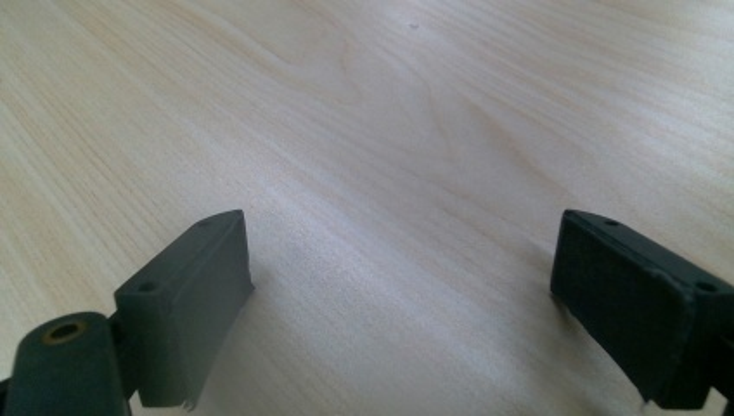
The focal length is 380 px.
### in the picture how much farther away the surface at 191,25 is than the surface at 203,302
Roughly 8.6 centimeters farther from the camera.

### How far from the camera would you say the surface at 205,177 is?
About 11.8 centimeters from the camera.

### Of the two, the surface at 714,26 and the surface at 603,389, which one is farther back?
The surface at 714,26, by depth.

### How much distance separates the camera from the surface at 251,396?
8.9 centimeters, roughly.

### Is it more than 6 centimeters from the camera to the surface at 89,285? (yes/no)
yes

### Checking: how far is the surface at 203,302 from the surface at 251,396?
Close to 3.4 centimeters.

